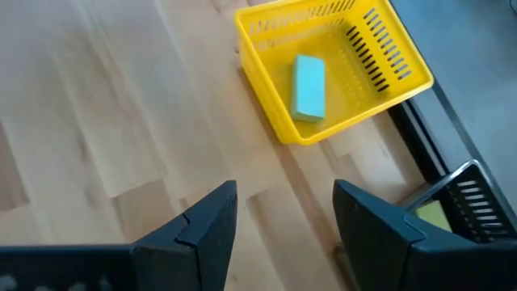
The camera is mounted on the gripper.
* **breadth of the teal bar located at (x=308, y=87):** 1.2in
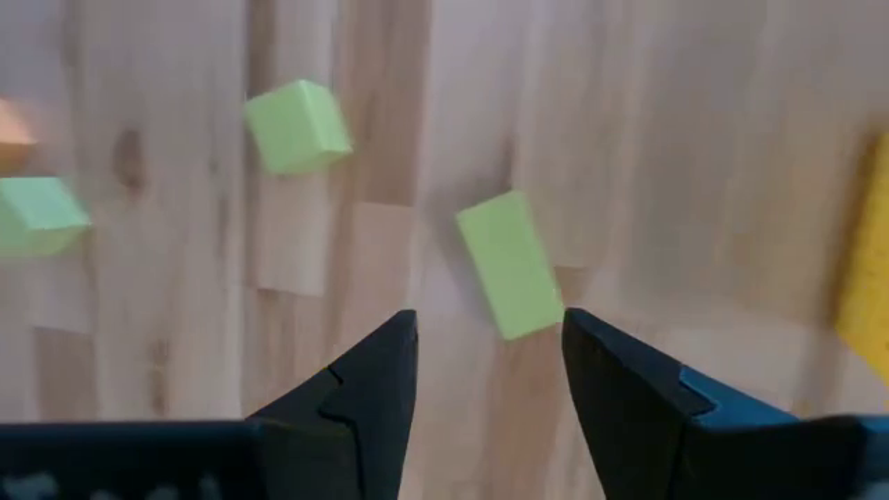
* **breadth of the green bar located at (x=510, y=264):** 1.2in
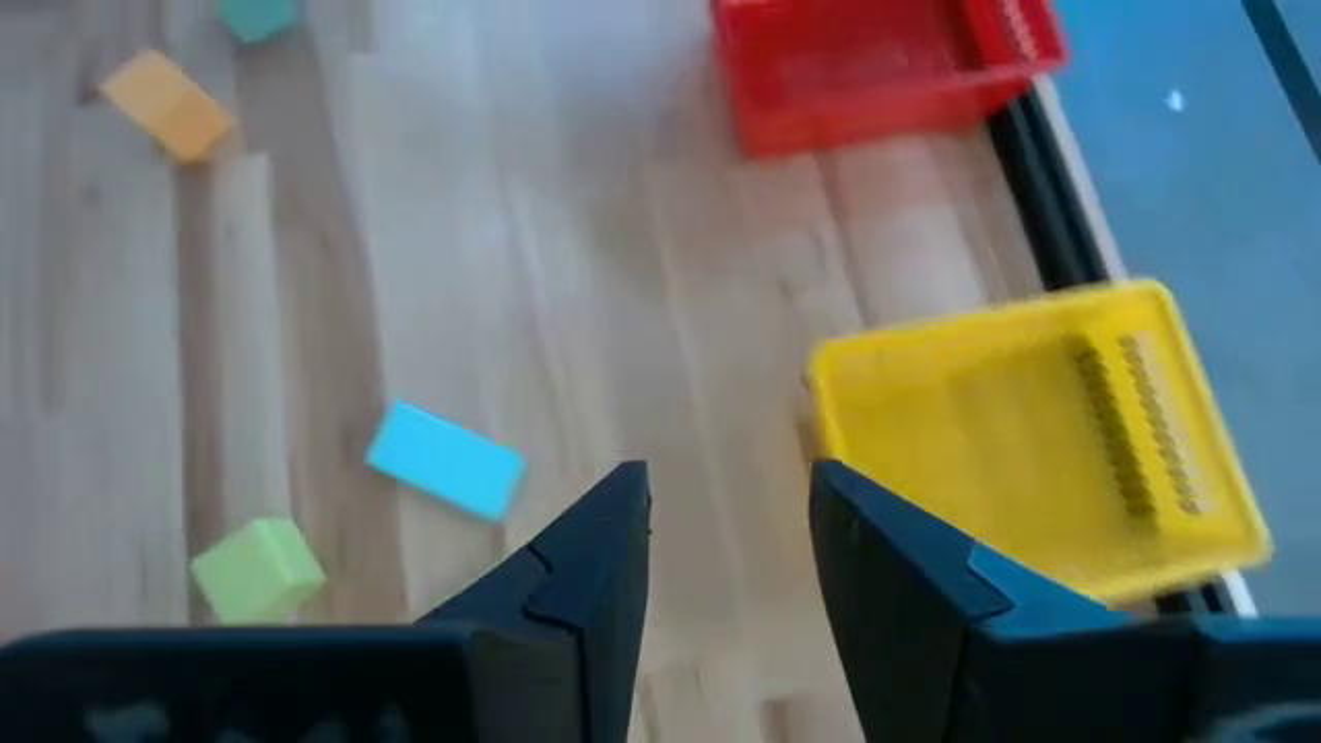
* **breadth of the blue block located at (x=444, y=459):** 1.2in
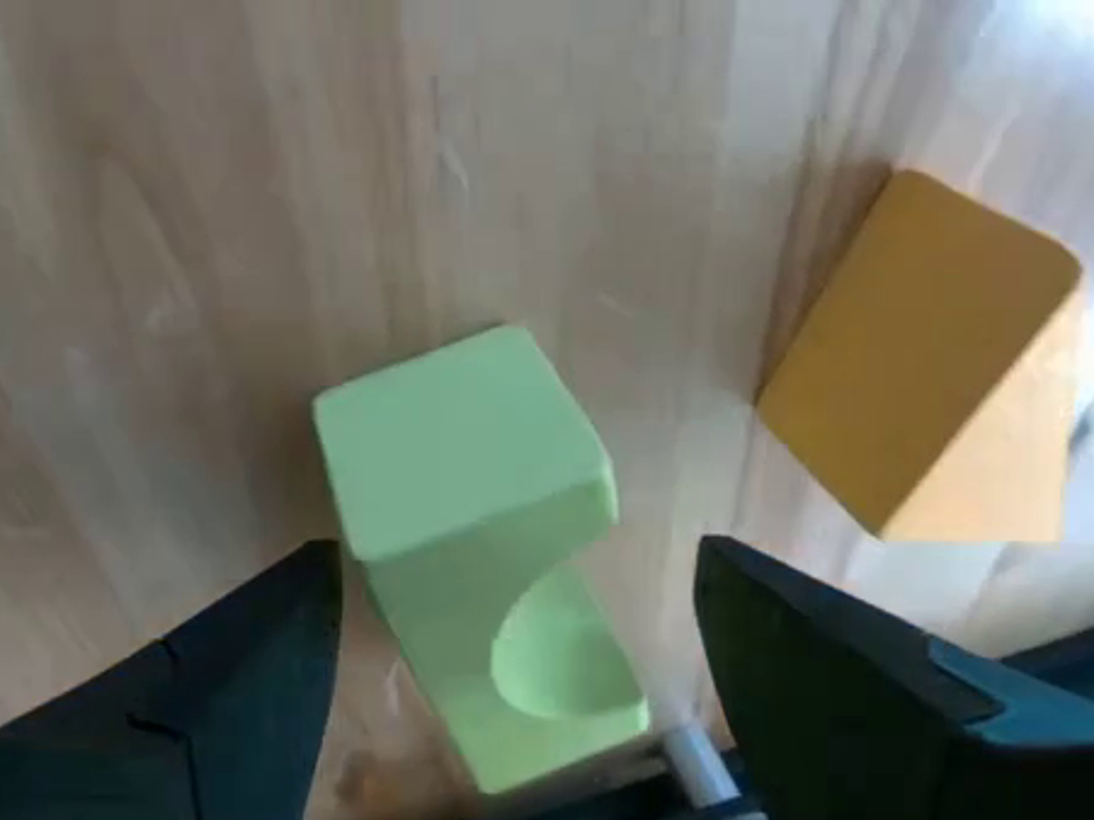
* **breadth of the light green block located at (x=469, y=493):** 1.1in
